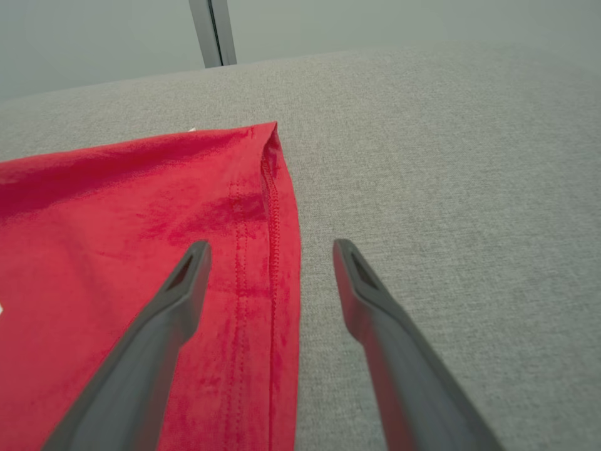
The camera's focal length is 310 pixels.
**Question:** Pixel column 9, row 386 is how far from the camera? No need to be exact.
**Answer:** 0.11 m.

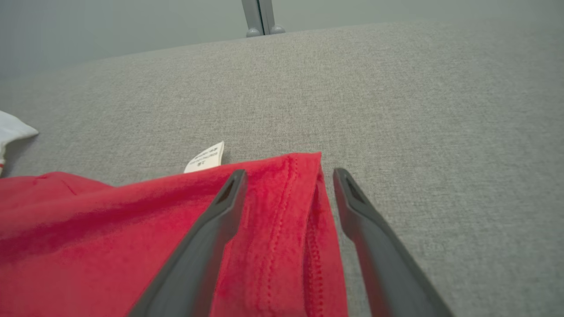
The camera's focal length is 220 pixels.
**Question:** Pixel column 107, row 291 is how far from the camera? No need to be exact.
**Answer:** 0.10 m.

